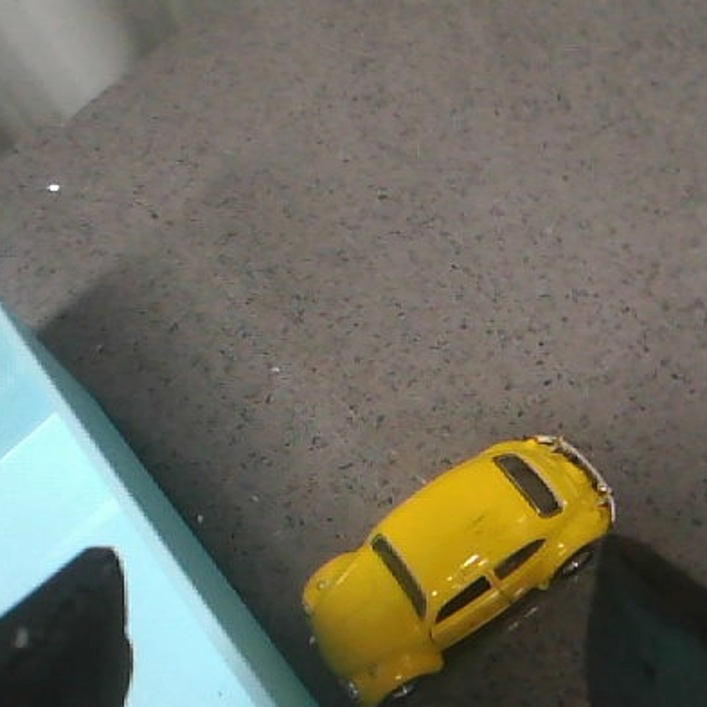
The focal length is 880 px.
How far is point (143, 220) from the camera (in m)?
0.420
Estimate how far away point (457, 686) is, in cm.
28.4
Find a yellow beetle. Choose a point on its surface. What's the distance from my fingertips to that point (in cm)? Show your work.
Where the fingertips would meet: pixel (347, 647), depth ≈ 11.6 cm
Yellow beetle: pixel (511, 520), depth ≈ 26.8 cm
Forward = object depth - fingertip depth = 26.8 - 11.6 = 15.2 cm
Right of the fingertips ≈ 4.9 cm
Down from the fingertips ≈ 0.5 cm
Straight-line distance = √(forward² + right² + down²) = √(15.2² + 4.9² + 0.5²) = 16.0 cm
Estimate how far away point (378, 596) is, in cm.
27.5
